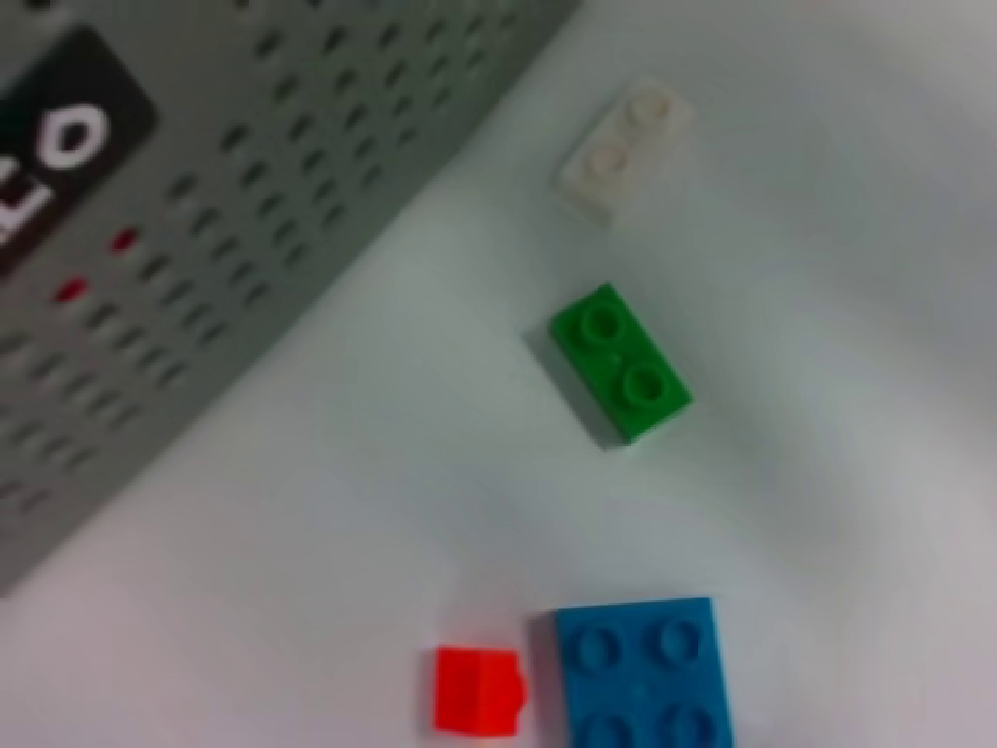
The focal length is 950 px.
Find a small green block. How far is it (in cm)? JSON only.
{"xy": [600, 335], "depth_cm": 20.0}
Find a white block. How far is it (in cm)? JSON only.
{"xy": [620, 155], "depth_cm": 20.7}
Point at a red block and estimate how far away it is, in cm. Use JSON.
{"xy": [479, 681], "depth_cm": 17.7}
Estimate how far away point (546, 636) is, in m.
0.194
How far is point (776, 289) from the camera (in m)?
0.211
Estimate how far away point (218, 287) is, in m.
0.155
